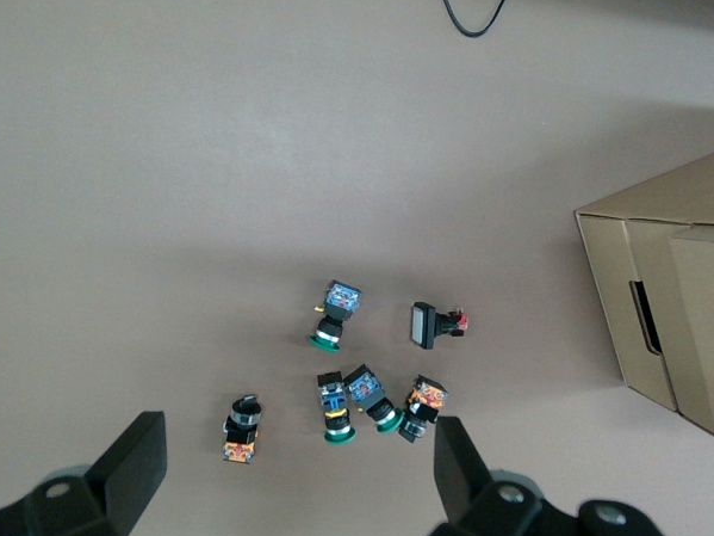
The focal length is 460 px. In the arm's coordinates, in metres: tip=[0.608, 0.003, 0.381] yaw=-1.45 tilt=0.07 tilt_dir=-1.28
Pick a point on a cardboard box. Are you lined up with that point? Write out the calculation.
Cardboard box: at (649, 234)
Spot straight below the gripper: (300, 274)
Gap right in the image ≈ 0.336 m
Gap up in the image ≈ 0.049 m
Image right, in the arm's axes = (cos(yaw), sin(yaw)) = (cos(-1.45), sin(-1.45)) = (0.121, -0.993)
Image up, in the arm's axes = (-sin(yaw), cos(yaw)) = (0.993, 0.121)
Move = gap right × image right + gap up × image up = 0.336 × (0.121, -0.993) + 0.049 × (0.993, 0.121) = (0.089, -0.328) m
Goal = tip + move = (0.608, 0.003) + (0.089, -0.328) = (0.697, -0.325) m
Length of the move = √(0.089² + (-0.328)²) = 0.340 m
Lined up (within 0.02 m)? 0.340 ≥ 0.02, so no
